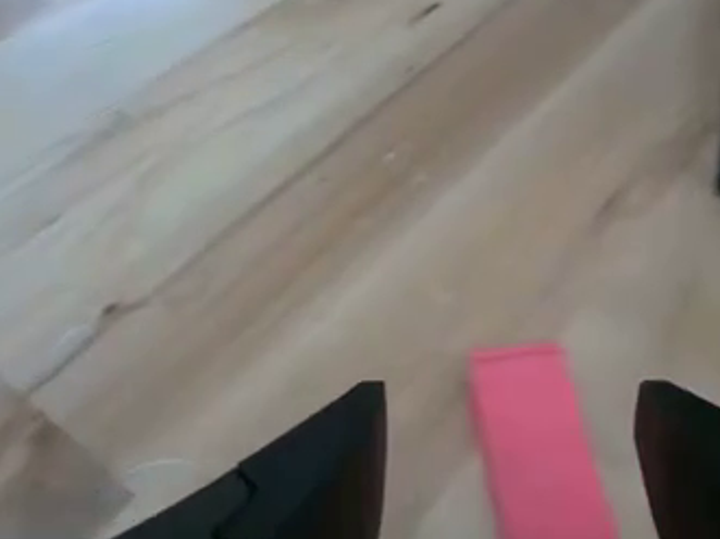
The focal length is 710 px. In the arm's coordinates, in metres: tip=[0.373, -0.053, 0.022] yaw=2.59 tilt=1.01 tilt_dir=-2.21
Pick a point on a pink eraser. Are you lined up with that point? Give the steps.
Pink eraser: pixel (557, 529)
Spot straight below the gripper: (486, 491)
Error right in the picture ≈ 0.014 m
Error up in the picture ≈ -0.007 m
Picture right, in the arm's axes = (cos(yaw), sin(yaw)) = (cos(2.59), sin(2.59)) = (-0.852, 0.524)
Picture up, in the arm's axes = (-sin(yaw), cos(yaw)) = (-0.524, -0.852)
Move = error right * picture right + error up * picture up = 0.014 * (-0.852, 0.524) + (-0.007) * (-0.524, -0.852) = (-0.008, 0.013) m
Goal = tip + move = (0.373, -0.053) + (-0.008, 0.013) = (0.365, -0.040) m
Length of the move = sqrt((-0.008)^2 + 0.013^2) = 0.015 m
Lined up (within 0.02 m)? 0.015 < 0.02, so yes
